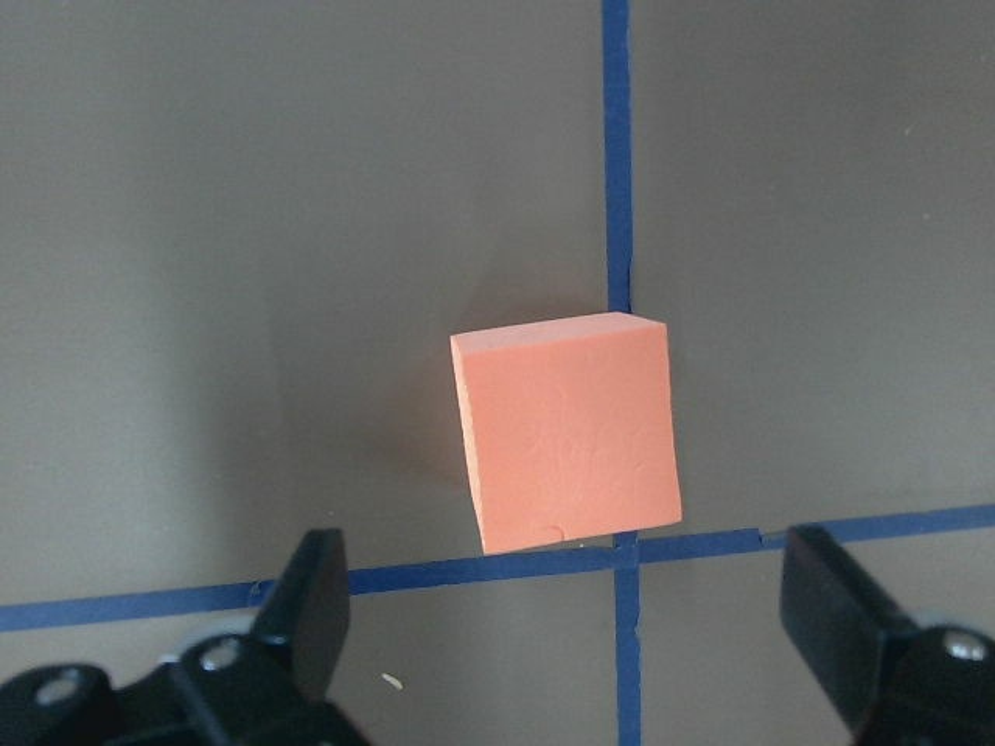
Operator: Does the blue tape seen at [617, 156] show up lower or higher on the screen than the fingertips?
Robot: higher
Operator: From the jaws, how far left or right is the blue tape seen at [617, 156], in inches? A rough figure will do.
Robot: right: 1 in
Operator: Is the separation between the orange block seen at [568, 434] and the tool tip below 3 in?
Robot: yep
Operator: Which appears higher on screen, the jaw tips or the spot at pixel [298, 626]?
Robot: the jaw tips
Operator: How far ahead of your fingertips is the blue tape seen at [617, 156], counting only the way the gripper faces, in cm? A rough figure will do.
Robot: 12 cm
